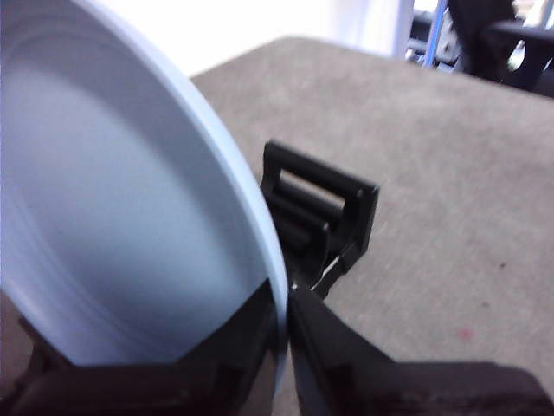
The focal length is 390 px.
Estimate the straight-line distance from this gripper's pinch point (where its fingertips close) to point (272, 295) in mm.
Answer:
20

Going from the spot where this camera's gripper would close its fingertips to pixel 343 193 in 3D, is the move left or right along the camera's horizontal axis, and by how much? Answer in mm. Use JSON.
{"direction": "right", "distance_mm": 51}

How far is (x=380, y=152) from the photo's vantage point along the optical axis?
1.652 ft

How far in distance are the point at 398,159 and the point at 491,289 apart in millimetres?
200

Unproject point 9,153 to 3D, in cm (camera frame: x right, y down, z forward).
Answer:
(-11.4, -2.3, 16.4)

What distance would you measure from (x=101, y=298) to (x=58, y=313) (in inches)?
0.96

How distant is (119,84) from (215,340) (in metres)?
0.085

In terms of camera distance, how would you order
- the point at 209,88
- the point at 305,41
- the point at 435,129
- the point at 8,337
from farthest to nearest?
the point at 305,41
the point at 209,88
the point at 435,129
the point at 8,337

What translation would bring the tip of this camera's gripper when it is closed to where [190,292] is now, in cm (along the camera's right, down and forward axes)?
(-3.6, 0.6, 2.0)

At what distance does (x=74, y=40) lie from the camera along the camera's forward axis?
0.407ft

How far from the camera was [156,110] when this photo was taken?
0.121 meters

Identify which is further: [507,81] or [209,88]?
[507,81]

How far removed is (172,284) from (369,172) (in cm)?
35.8

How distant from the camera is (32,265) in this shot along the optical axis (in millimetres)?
185

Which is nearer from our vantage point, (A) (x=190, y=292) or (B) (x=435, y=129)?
(A) (x=190, y=292)

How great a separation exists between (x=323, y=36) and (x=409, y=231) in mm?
705

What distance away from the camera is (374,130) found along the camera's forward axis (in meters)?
0.541

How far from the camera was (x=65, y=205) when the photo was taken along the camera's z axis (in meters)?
0.163

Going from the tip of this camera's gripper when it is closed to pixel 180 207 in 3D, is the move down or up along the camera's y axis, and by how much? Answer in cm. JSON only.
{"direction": "up", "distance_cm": 2.7}

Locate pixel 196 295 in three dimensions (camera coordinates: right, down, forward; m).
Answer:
(-0.034, 0.033, 0.151)

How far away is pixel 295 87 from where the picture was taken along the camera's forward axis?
64.1 centimetres

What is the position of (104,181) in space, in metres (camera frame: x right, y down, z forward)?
(-0.067, -0.010, 0.146)

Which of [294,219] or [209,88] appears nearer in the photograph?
[294,219]

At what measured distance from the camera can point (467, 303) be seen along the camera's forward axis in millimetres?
334

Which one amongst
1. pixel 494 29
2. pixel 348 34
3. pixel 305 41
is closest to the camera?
pixel 305 41

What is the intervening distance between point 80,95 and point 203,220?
0.059m

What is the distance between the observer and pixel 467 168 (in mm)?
474
